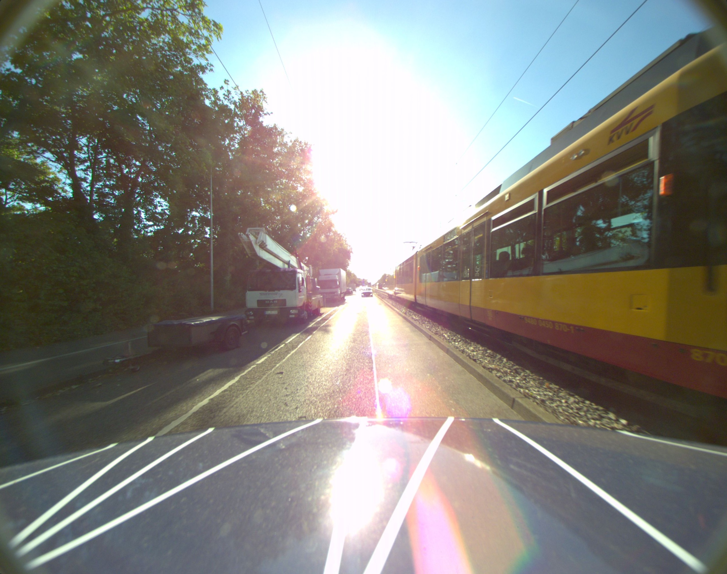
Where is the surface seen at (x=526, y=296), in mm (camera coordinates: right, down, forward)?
(2653, 101, 4198)

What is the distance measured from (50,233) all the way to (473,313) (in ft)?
40.0

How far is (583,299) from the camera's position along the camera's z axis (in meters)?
3.10

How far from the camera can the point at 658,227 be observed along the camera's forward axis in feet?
7.43

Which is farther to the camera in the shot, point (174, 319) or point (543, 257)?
point (174, 319)

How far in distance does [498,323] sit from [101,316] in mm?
12070

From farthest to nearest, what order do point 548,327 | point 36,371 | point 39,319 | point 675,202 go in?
point 39,319
point 36,371
point 548,327
point 675,202

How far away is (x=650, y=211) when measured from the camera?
464 centimetres

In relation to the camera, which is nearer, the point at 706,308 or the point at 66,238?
the point at 706,308

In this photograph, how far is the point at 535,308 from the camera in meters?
3.97

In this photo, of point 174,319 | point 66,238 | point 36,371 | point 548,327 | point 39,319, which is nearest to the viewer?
point 548,327

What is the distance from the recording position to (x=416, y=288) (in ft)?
46.0

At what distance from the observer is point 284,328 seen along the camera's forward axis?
1069 centimetres

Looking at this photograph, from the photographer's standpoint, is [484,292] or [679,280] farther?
[484,292]

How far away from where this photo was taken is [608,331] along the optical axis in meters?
2.76

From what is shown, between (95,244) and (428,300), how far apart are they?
503 inches

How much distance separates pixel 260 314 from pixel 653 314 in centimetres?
1028

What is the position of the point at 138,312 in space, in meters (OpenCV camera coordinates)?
(-10.39, 1.06, 11.71)

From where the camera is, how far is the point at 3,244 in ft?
20.8

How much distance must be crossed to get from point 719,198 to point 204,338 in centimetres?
785

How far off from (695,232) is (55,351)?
38.5 ft

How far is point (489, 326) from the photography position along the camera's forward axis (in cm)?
551

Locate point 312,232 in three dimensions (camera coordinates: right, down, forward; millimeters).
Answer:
(-8775, -9644, 42792)
